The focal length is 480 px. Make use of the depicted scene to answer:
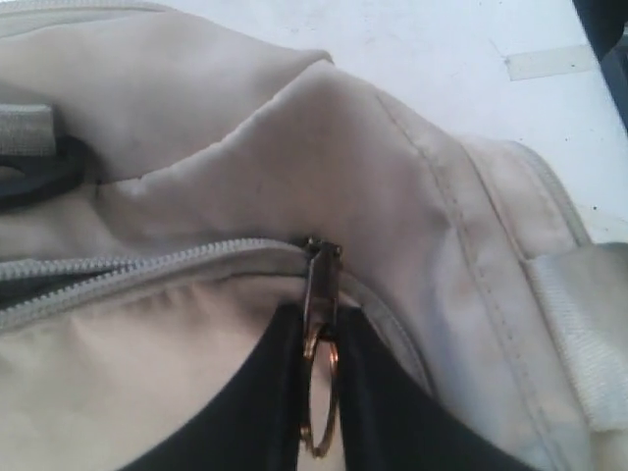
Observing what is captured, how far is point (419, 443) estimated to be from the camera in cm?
6.5

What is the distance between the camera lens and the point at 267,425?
0.070 m

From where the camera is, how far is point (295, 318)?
0.106 meters

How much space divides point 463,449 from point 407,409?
1.2 centimetres

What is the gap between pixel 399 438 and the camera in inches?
2.61

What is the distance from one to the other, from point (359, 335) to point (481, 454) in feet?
0.130

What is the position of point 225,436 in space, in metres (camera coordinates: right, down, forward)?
(-0.012, 0.030, 0.066)

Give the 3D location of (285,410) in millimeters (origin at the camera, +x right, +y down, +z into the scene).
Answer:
(-4, 31, 76)

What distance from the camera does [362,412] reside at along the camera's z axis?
74 millimetres

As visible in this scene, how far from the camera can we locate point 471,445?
64 mm

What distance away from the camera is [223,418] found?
0.234ft

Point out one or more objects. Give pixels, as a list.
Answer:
- zipper (59, 279)

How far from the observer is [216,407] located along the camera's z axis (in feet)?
0.246
